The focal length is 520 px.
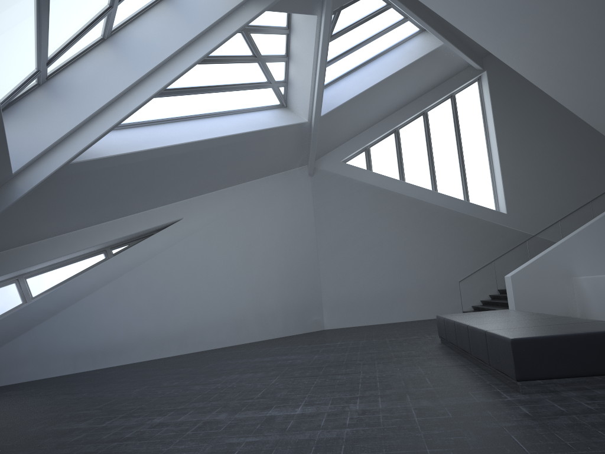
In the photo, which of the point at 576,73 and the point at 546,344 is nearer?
the point at 546,344

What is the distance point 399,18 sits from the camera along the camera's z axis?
1827 centimetres

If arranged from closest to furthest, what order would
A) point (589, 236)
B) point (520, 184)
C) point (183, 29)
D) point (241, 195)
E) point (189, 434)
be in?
1. point (189, 434)
2. point (183, 29)
3. point (589, 236)
4. point (241, 195)
5. point (520, 184)

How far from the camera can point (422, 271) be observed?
19.5 meters

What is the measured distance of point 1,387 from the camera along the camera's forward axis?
394 inches

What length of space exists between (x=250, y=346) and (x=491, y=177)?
12473 millimetres

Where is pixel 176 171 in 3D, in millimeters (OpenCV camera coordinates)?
(-3307, -1470, 13799)

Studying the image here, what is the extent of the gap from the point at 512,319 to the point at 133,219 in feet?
30.9

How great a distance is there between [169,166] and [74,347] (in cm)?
489

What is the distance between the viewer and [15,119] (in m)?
9.99

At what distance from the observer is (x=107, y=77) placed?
419 inches

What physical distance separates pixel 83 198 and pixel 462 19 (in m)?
10.1

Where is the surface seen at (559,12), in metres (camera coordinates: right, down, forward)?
(4.81, -4.02, 9.80)

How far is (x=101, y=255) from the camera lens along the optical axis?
1313 centimetres

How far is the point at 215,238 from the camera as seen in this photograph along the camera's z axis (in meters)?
15.2

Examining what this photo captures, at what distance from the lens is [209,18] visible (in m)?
11.5

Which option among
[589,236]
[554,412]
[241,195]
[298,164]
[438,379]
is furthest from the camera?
[298,164]

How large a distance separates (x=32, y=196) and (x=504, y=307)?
527 inches

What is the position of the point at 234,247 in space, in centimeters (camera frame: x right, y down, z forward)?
(-203, 61, 1573)

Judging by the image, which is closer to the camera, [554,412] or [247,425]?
[554,412]

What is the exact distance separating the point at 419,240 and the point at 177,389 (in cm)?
1350

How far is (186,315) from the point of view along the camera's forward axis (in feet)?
45.8

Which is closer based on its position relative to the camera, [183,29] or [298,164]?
[183,29]
